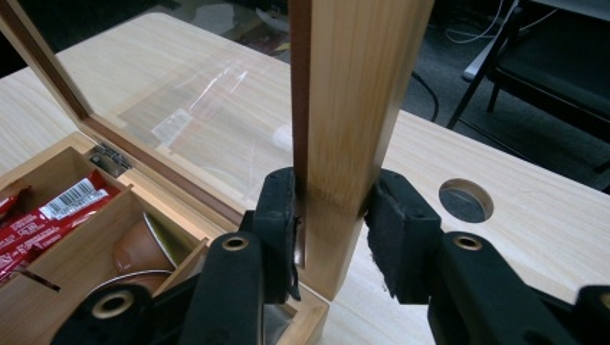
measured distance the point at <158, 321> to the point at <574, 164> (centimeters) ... 149
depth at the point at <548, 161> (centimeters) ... 115
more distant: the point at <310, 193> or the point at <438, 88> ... point at <438, 88>
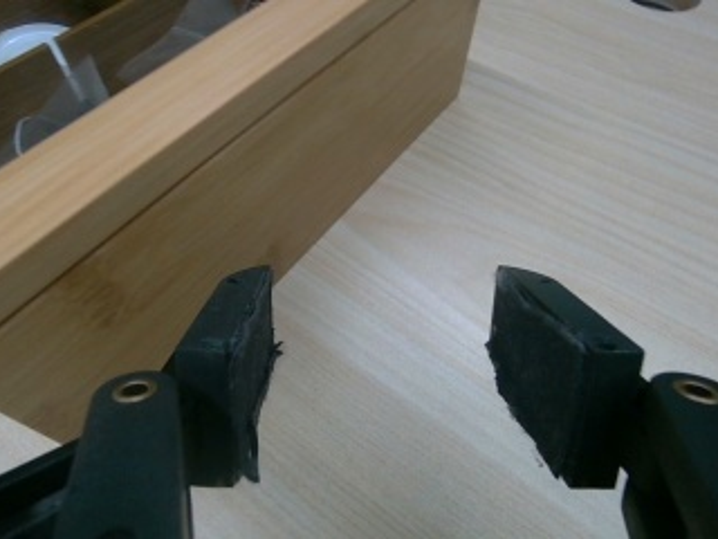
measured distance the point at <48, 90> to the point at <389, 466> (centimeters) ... 16
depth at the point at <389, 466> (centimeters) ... 15
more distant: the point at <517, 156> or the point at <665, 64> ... point at <665, 64>
